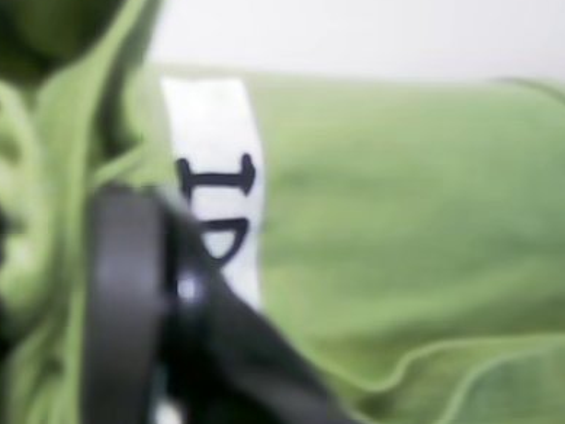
Which is closer: the spot at pixel (x=353, y=5), the spot at pixel (x=202, y=205)?
the spot at pixel (x=202, y=205)
Looking at this photo, what's the depth of the spot at pixel (x=510, y=360)?
22.3cm
How far into the scene is the white tag at (x=215, y=154), counting from the camera?
18.5cm
